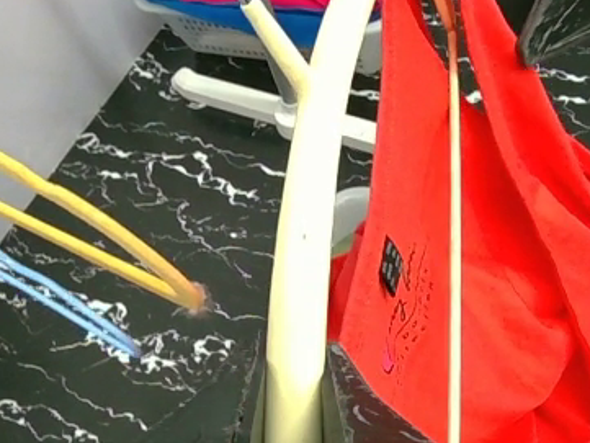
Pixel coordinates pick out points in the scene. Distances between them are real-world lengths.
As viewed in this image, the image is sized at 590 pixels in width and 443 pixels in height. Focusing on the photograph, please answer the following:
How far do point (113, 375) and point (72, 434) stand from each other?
0.226 feet

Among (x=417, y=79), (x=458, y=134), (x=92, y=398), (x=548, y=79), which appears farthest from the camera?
(x=548, y=79)

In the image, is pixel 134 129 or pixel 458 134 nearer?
pixel 458 134

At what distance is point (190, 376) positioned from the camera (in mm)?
629

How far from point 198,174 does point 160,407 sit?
28.9 cm

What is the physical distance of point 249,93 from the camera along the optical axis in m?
0.81

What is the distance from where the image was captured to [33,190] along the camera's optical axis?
81.7 centimetres

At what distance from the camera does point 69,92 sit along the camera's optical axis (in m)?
0.83

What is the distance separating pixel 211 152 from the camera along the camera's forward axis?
79.5cm

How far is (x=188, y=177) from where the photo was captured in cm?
78.0

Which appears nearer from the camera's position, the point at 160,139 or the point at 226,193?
the point at 226,193

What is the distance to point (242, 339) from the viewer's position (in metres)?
0.64

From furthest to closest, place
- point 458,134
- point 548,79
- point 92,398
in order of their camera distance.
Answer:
point 548,79 → point 92,398 → point 458,134

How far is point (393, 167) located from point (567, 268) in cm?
15.4

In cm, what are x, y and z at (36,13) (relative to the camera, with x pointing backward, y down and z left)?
(-75.6, -23.8, 29.8)

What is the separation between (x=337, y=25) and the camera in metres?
0.16

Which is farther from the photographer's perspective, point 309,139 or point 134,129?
point 134,129

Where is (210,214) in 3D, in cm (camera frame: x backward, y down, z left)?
(-74.0, -0.7, 9.8)

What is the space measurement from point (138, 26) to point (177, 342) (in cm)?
47.9

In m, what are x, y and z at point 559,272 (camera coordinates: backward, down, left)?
(-0.324, 0.026, -0.136)

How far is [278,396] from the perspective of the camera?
111 millimetres

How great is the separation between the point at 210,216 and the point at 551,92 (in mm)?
417

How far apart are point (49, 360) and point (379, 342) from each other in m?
0.57
